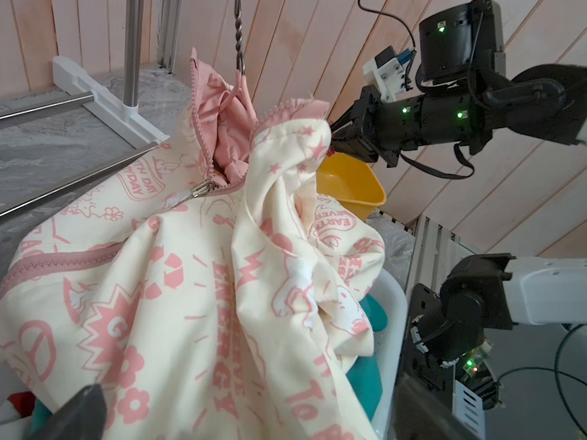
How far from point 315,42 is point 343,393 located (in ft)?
2.204

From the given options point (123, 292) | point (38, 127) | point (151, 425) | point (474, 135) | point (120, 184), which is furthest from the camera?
point (38, 127)

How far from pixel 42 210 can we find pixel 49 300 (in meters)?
0.277

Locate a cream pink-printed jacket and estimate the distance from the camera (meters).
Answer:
(196, 295), 0.151 meters

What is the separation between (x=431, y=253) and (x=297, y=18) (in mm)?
515

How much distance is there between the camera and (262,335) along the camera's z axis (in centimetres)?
13.0

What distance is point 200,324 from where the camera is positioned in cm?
14.5

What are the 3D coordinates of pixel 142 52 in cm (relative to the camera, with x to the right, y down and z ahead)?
(-36.4, -37.7, 70.3)

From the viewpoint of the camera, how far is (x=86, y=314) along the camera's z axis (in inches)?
5.79

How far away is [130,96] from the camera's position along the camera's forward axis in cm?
45.8

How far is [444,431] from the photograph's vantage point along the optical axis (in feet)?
0.256

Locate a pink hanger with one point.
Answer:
(245, 95)

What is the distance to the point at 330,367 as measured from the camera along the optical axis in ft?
0.394

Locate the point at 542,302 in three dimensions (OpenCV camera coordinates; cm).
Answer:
(25.5, 8.0, 36.8)

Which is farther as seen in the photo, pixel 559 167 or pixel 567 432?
pixel 559 167

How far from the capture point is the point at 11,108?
43.5cm

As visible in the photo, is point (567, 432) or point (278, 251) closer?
point (278, 251)

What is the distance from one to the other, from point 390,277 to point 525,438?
0.923ft

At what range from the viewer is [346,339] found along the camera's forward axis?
19.1 centimetres
